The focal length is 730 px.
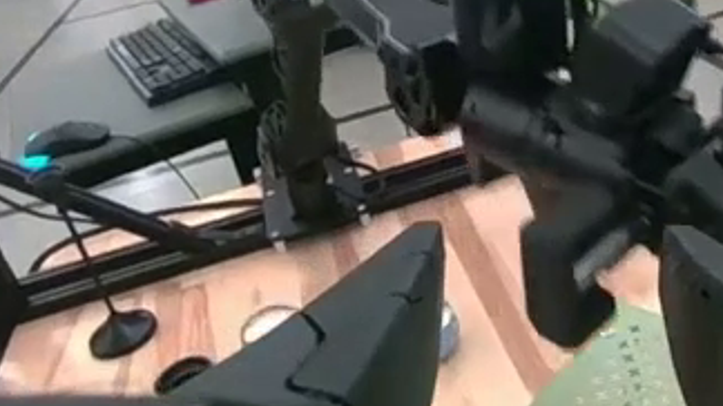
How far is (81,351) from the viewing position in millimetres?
856

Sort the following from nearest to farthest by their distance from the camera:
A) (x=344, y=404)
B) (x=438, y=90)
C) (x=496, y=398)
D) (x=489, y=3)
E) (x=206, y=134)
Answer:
(x=344, y=404) → (x=489, y=3) → (x=438, y=90) → (x=496, y=398) → (x=206, y=134)

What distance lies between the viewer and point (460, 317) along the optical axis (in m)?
0.736

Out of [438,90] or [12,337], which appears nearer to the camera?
[438,90]

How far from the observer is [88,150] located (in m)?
1.156

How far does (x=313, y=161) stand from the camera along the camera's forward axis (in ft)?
2.843

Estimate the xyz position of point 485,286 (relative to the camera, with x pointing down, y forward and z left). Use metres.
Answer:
(0.087, 0.766, -0.133)

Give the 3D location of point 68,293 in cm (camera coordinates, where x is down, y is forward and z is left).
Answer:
(10.3, 94.2, 34.0)

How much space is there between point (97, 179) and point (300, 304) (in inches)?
19.10

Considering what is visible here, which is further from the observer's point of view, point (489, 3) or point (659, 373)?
point (659, 373)

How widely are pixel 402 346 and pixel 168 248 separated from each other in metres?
0.884

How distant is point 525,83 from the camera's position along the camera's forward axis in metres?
0.353

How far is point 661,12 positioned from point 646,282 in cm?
46.9

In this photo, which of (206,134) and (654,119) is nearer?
(654,119)

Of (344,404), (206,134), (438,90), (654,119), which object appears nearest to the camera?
(344,404)

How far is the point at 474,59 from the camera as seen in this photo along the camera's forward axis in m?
0.359

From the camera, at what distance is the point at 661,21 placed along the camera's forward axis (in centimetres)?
28.8

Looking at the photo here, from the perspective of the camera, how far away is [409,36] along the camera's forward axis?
0.407 meters

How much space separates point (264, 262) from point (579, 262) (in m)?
0.662

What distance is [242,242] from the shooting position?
943 millimetres

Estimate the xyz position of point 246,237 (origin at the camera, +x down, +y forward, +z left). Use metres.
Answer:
(0.040, 0.944, 0.137)

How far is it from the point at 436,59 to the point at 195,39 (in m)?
1.033

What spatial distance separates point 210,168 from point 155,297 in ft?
1.288
